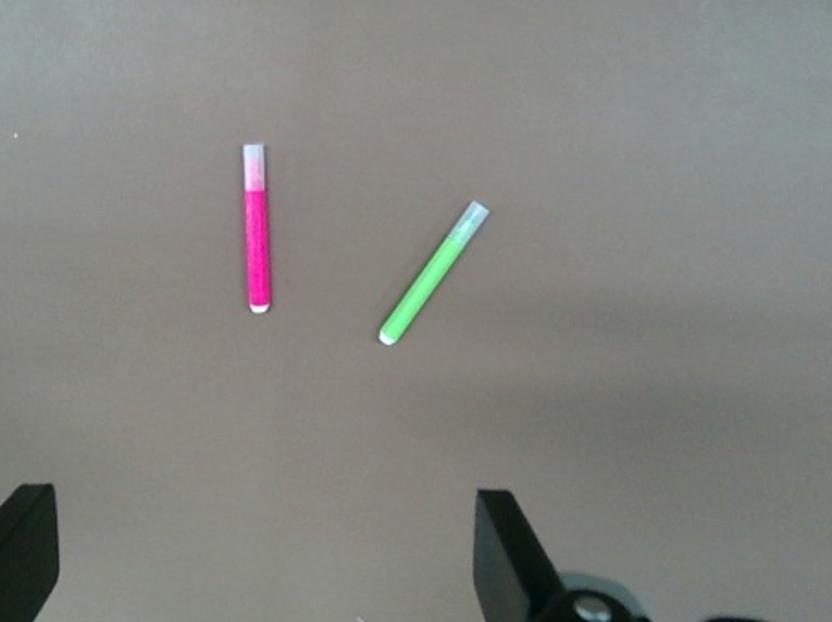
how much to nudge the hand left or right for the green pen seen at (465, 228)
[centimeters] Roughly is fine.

Just about 13 cm right.

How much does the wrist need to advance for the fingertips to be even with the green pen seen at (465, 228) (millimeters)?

About 392 mm, forward only.

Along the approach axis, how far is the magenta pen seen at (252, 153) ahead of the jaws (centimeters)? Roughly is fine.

40 cm along the approach axis.

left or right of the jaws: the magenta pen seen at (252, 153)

The magenta pen seen at (252, 153)? left.

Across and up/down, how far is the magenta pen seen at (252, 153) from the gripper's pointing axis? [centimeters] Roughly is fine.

Shift 4 cm left and 9 cm up.

